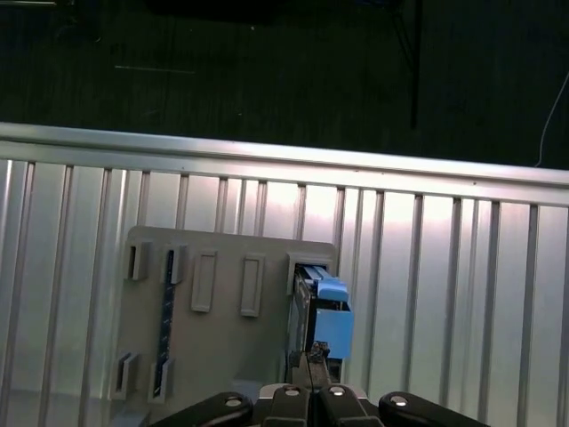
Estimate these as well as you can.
Query: Is the disk near [322, 311] further away from the camera than the grey holder near [223, 357]?
Result: No
Query: Say how far the disk near [322, 311] is from the spot at [377, 181]. No need to be exact.
Result: Roughly 8 inches
Query: depth from camera for the spot at [508, 313]
No need to be exact.
Result: Roughly 14 inches
Query: I'm wondering how far the spot at [508, 313] is from the grey holder near [223, 357]. No need to be exact.
Result: Roughly 11 inches
Query: Between the spot at [568, 124] and the spot at [127, 374], which is nearer the lens?
Result: The spot at [127, 374]
Query: So is the spot at [244, 125] further from the camera than 61 inches, would you say?
Result: No
